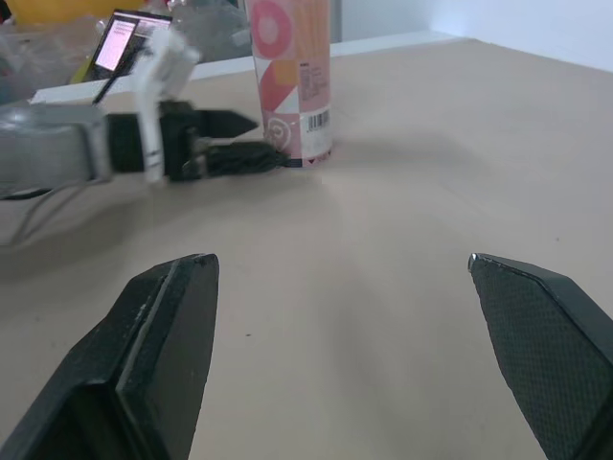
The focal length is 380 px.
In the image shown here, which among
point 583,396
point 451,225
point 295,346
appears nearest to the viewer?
point 583,396

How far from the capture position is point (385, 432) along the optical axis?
15.0cm

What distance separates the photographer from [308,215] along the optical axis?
282mm

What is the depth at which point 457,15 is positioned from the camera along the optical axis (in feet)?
2.364

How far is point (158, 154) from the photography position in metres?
0.289

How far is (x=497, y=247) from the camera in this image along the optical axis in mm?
237

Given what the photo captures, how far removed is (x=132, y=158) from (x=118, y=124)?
2.7 centimetres

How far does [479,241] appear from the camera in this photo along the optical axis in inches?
9.56

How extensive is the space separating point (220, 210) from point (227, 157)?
5.1 cm

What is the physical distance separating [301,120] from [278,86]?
3.3cm

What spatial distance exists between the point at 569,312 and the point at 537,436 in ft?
0.089

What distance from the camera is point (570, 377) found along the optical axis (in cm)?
6.4

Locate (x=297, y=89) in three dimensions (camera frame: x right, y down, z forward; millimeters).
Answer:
(-9, -115, 305)

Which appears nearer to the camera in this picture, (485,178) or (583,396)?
(583,396)

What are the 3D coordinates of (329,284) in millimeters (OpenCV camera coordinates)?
(13, 32, 222)

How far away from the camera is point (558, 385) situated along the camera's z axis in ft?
0.220

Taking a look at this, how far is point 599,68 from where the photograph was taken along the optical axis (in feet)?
1.695

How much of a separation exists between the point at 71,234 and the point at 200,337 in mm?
261

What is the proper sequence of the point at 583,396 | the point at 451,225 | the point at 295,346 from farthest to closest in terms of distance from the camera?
the point at 451,225, the point at 295,346, the point at 583,396

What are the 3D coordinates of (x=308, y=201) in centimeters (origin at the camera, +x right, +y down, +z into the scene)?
(0.0, -2.2, 29.6)

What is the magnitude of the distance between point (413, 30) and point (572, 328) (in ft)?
3.006

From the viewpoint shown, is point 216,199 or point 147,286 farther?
point 216,199

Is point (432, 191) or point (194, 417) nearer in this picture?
point (194, 417)
